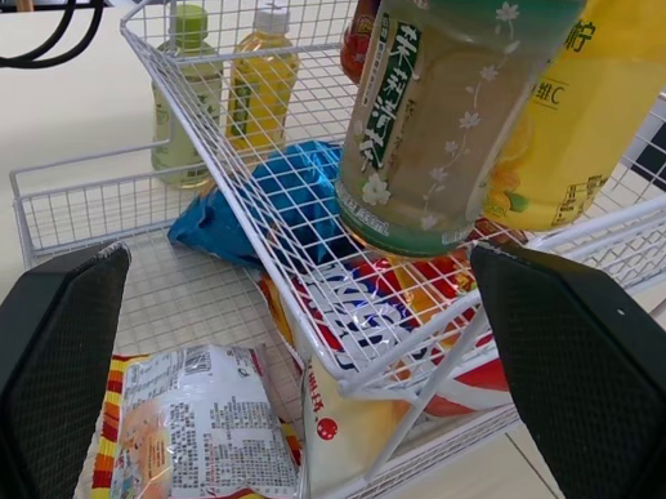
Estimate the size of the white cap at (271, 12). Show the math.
True span ≈ 2.6 cm
Opposite edges: (270, 33), (273, 0)
Span in pixels = √((273 - 270)² + (33 - 0)²) = 33 px
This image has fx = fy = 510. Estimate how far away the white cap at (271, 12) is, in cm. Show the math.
Distance = focal length × true span / span in pixels = 510 × 2.6 / 33 = 40.2 cm
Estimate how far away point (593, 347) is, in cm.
6.6
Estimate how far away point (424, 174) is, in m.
0.170
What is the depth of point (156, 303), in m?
0.349
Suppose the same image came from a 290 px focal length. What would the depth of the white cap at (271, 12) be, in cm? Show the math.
Distance = focal length × true span / span in pixels = 290 × 2.6 / 33 = 22.8 cm
